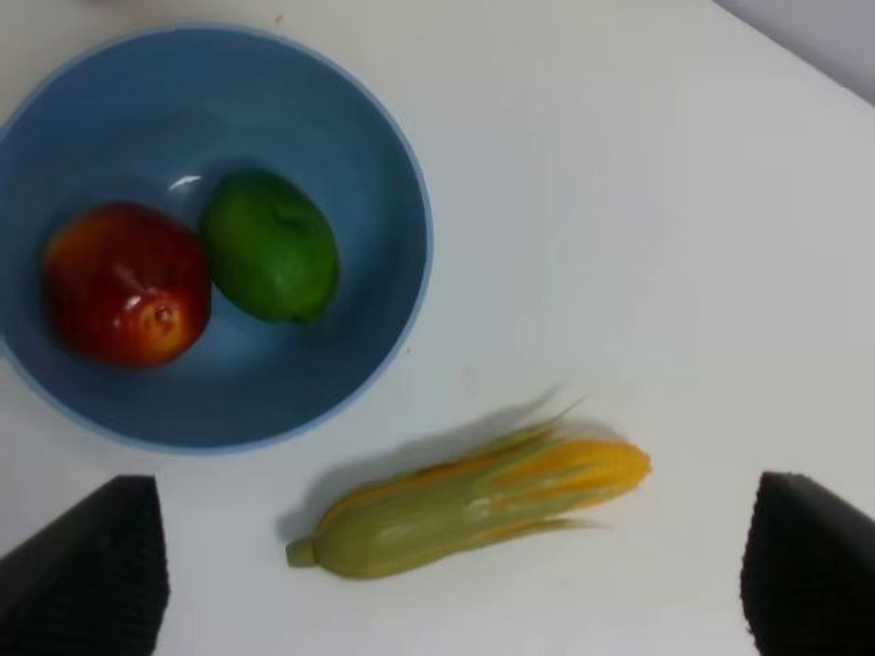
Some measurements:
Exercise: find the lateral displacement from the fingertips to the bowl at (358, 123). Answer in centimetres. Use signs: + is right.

-3.2

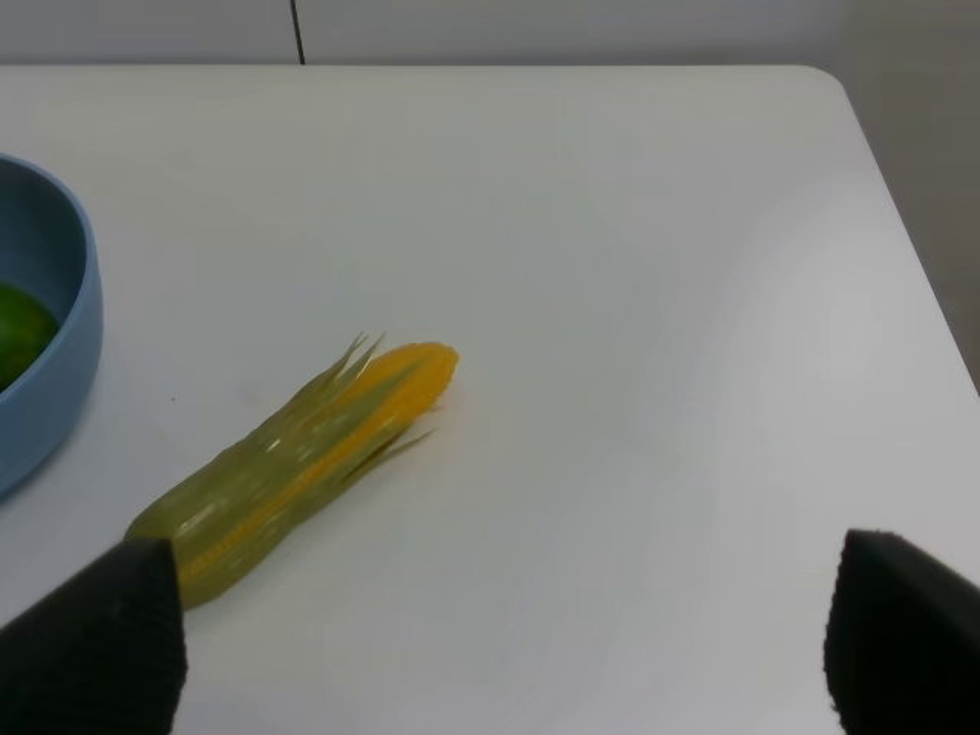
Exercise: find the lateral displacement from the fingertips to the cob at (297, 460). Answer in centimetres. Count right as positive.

-8.1

